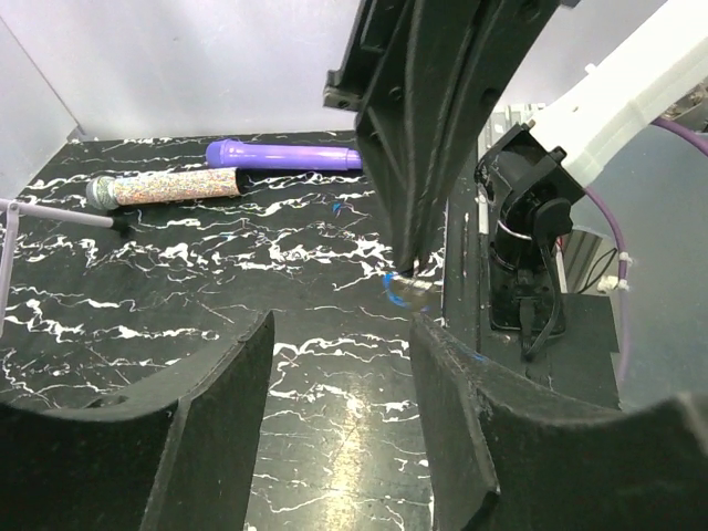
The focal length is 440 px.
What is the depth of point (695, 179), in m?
0.518
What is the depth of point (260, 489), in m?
0.374
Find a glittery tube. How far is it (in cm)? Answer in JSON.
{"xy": [205, 183], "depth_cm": 60.9}
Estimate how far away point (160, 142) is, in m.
0.755
